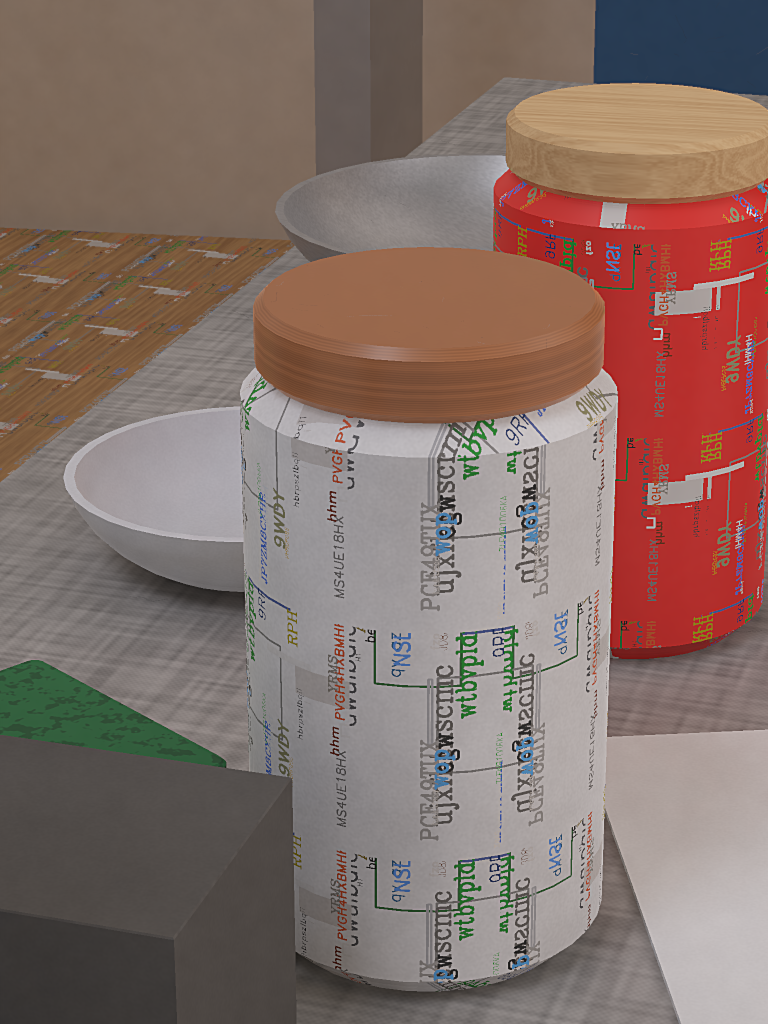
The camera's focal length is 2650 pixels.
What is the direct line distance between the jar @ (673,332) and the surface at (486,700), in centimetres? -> I get 16.9 centimetres.
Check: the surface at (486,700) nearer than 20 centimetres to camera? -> No
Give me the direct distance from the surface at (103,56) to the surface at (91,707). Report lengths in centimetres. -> They're about 360.9 centimetres apart.
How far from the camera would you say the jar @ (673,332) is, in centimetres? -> That's 65.8 centimetres.
